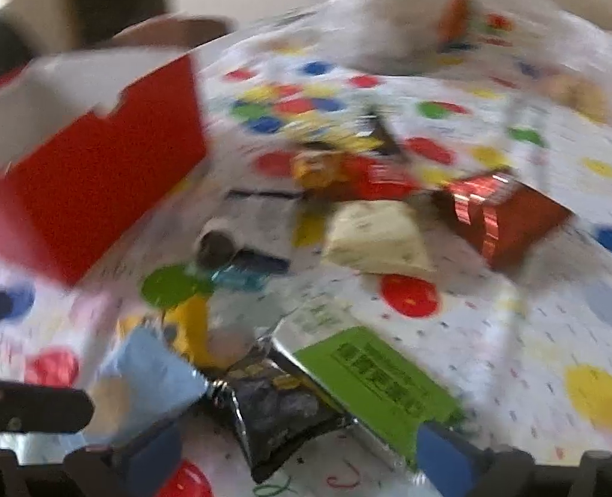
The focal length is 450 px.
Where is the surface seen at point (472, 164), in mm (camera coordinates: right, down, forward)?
(161, -86, 410)

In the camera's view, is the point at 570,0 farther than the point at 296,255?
Yes

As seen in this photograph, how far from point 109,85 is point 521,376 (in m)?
0.463

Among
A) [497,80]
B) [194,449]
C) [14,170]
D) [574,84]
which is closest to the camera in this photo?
[194,449]

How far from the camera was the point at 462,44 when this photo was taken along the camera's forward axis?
2.364ft

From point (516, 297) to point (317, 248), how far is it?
0.471 ft

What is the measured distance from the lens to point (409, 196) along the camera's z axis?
32.1 centimetres

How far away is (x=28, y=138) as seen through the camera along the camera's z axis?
1.609 feet

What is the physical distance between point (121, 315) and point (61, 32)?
2258 mm

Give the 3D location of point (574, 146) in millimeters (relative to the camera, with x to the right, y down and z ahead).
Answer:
(322, -136, 461)

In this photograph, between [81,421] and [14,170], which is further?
[14,170]

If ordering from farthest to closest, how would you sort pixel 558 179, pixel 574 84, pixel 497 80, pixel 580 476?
pixel 497 80, pixel 574 84, pixel 558 179, pixel 580 476

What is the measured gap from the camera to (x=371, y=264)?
0.280 meters

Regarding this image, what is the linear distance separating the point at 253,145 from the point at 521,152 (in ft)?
0.924

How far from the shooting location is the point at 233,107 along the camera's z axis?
1.691 ft

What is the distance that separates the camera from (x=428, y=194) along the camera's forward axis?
34.2cm

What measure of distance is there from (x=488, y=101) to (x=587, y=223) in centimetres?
25.4

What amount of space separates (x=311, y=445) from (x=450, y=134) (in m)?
0.367

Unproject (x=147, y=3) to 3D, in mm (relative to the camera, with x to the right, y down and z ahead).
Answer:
(-1140, -1860, 2791)

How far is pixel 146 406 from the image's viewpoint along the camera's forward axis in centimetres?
20.1

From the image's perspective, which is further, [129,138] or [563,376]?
[129,138]

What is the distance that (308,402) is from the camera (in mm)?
200

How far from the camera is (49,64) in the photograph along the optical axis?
43.9 centimetres
